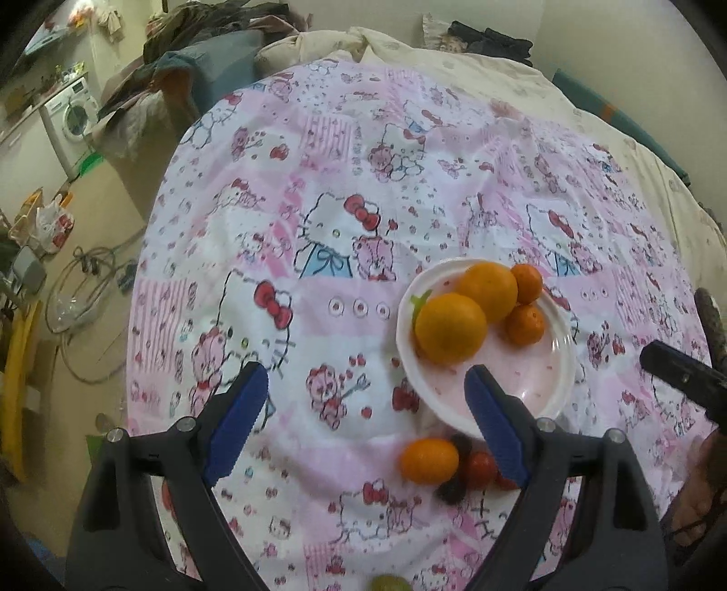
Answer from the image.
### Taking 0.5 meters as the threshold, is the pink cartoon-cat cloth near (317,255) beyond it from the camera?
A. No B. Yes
A. No

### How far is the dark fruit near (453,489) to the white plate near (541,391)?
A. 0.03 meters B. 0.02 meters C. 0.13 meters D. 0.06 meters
C. 0.13 meters

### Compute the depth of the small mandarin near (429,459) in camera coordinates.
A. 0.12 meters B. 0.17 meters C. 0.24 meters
B. 0.17 meters

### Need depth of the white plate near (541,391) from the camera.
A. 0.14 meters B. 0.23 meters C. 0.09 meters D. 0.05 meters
B. 0.23 meters

